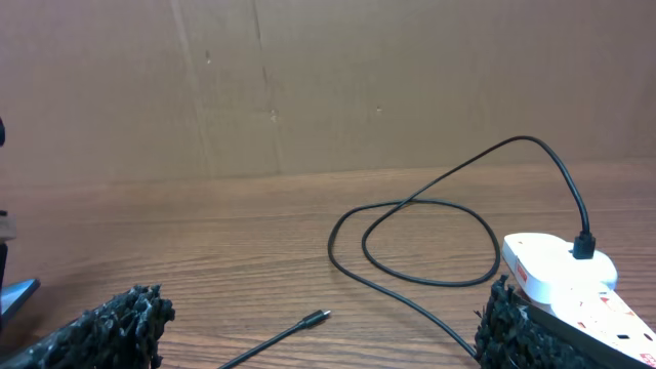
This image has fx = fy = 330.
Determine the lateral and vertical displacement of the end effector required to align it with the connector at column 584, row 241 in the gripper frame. 22.0 cm to the right / 9.0 cm down
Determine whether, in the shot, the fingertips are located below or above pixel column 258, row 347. above
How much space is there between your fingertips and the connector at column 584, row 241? about 28.9 cm
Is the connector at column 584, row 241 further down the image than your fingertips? no
